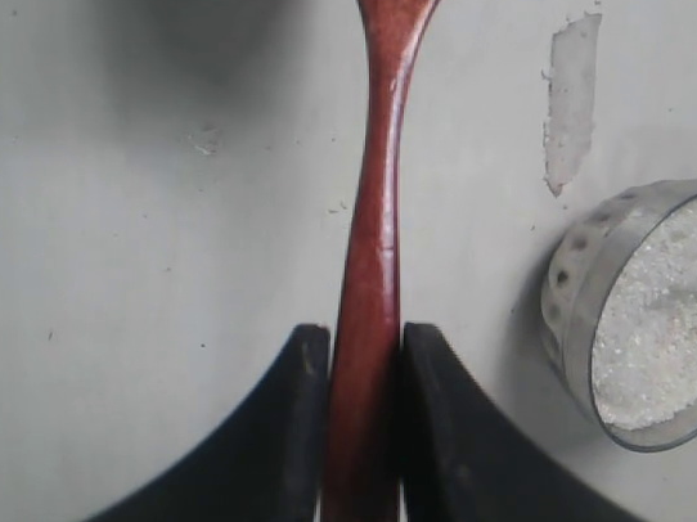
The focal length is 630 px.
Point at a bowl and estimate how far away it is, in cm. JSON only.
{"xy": [597, 247], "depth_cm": 28.7}
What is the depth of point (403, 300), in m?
0.31
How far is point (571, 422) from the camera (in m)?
0.39
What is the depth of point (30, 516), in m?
0.25
